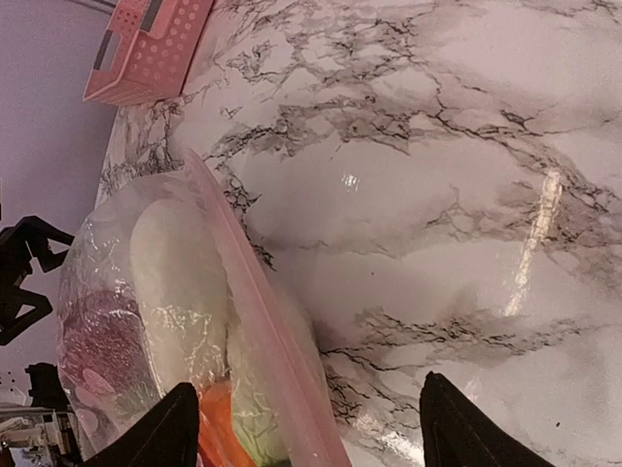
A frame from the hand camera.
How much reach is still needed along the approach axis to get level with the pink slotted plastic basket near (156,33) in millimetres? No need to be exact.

318 mm.

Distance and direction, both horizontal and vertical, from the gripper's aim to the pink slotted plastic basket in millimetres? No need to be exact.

165 mm to the left, 153 mm up.

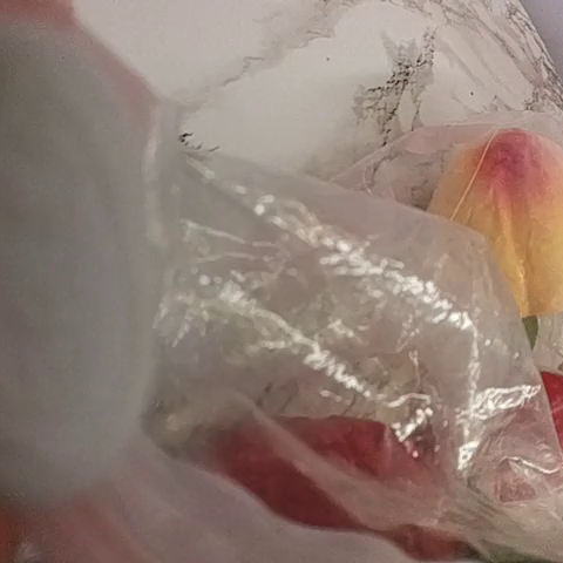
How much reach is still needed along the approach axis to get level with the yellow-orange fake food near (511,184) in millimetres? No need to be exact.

66 mm.

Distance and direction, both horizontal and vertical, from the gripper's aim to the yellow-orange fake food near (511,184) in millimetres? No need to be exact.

72 mm to the right, 69 mm up.

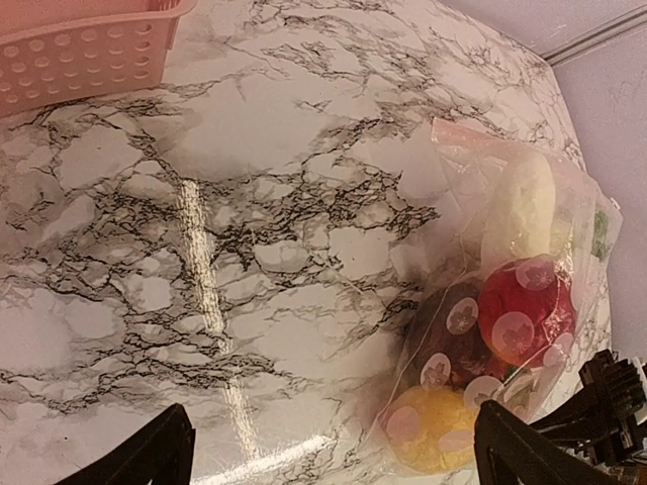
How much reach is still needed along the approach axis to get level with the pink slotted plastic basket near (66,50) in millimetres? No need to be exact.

91 mm.

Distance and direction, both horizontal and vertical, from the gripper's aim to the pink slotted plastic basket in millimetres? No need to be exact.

140 mm to the left, 132 mm up.

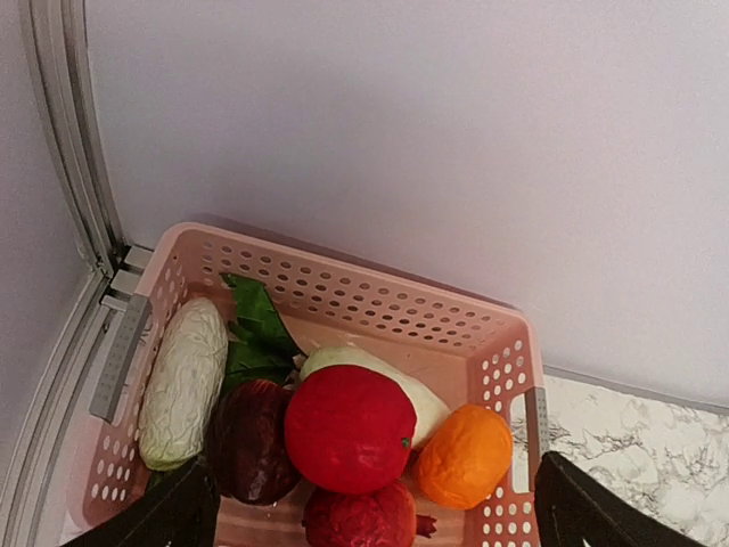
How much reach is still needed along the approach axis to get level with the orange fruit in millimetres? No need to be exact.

94 mm.

